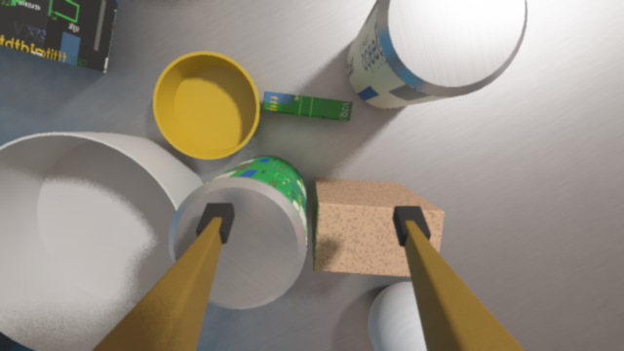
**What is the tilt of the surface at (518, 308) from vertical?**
Approx. 90 degrees

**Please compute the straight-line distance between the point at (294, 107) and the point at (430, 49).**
Approx. 110mm

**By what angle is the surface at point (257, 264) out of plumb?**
Approx. 90 degrees

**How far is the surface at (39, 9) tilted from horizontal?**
Approx. 0 degrees

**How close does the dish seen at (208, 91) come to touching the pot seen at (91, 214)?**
Approx. 9mm

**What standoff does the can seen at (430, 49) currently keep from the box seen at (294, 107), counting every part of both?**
Approx. 10mm

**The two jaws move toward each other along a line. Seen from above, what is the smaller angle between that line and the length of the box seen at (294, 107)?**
Approx. 6 degrees

